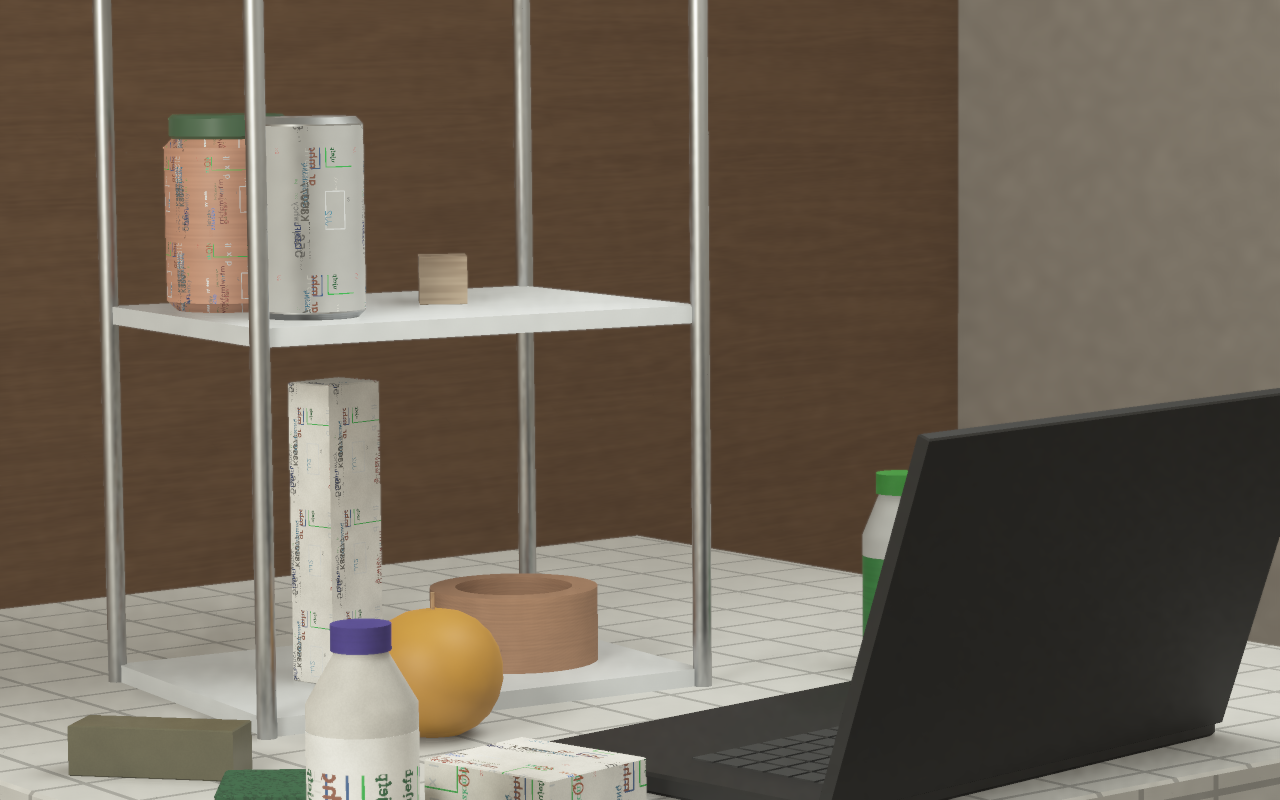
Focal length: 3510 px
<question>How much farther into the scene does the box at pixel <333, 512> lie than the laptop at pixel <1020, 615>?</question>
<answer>30 cm</answer>
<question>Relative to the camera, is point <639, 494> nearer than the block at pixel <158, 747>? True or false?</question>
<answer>false</answer>
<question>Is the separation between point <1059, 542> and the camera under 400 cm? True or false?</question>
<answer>true</answer>
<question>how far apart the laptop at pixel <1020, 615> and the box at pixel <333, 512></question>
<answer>50 cm</answer>
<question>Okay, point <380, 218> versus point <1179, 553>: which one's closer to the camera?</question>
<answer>point <1179, 553></answer>
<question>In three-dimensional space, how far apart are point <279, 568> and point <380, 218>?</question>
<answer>56 cm</answer>
